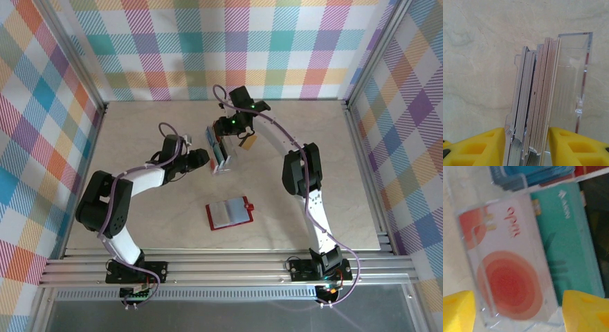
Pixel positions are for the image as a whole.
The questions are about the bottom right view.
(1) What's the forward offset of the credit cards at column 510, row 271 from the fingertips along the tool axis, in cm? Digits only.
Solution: 4.4
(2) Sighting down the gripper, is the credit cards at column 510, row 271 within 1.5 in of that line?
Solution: yes
